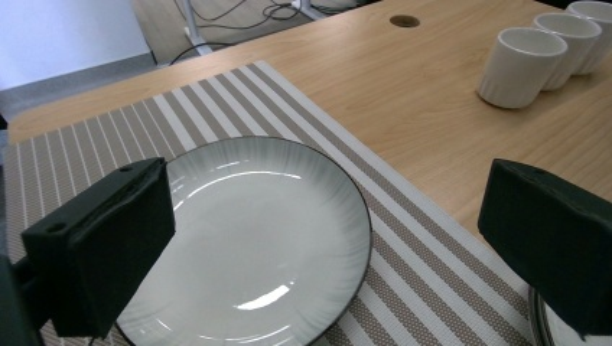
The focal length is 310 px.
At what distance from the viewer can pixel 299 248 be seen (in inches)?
9.32

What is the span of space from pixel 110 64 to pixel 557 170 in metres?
1.740

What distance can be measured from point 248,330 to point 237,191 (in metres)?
0.112

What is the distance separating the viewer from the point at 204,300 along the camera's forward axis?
0.207m

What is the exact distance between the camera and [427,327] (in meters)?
0.200

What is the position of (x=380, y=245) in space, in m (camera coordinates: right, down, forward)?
(0.057, 0.056, 0.239)

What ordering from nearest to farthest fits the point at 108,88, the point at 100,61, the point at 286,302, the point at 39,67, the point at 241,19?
the point at 286,302 → the point at 108,88 → the point at 39,67 → the point at 100,61 → the point at 241,19

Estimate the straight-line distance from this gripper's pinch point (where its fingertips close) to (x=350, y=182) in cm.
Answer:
13.1

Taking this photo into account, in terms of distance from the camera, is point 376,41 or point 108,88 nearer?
point 108,88

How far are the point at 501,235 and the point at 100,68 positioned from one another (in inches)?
70.47

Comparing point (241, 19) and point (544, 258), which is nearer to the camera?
point (544, 258)

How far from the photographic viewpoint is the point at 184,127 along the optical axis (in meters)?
0.333

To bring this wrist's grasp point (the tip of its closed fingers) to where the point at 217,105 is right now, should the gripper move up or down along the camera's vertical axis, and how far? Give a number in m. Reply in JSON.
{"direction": "up", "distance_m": 0.078}

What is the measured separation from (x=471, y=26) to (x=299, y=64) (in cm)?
29.3

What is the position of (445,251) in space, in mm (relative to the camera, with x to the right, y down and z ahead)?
(105, 60, 235)

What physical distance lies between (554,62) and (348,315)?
0.312 m

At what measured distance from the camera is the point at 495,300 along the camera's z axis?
0.691 feet

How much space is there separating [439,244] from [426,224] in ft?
0.062

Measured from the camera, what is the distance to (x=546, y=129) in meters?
0.327

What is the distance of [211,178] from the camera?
267mm

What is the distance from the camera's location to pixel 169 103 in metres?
0.362

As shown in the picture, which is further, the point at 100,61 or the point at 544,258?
the point at 100,61

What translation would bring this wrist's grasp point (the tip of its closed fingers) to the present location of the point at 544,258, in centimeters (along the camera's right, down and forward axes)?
(4.4, 1.8, -4.1)

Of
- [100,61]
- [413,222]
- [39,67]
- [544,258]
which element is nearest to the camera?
[544,258]

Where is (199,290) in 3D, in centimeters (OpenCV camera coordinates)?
(-7.2, 8.0, 21.1)

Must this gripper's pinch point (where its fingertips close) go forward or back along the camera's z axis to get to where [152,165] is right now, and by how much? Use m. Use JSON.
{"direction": "back", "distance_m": 0.027}

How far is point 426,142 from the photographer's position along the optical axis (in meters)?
0.315
